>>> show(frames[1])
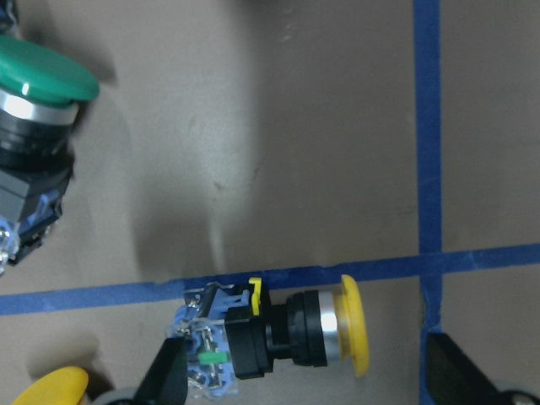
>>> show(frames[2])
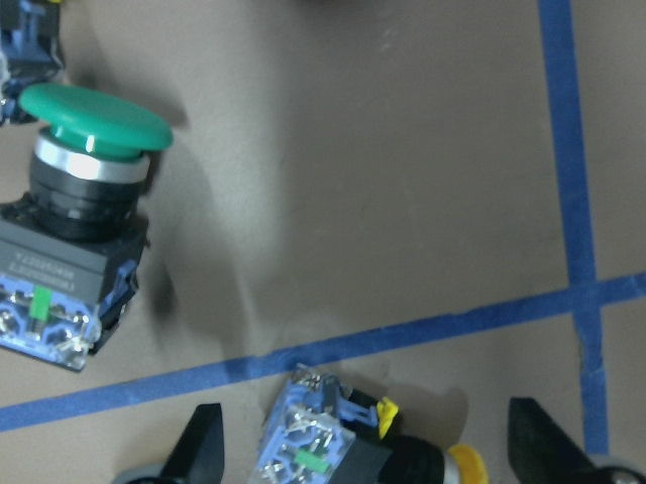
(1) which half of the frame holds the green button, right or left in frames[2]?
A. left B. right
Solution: A
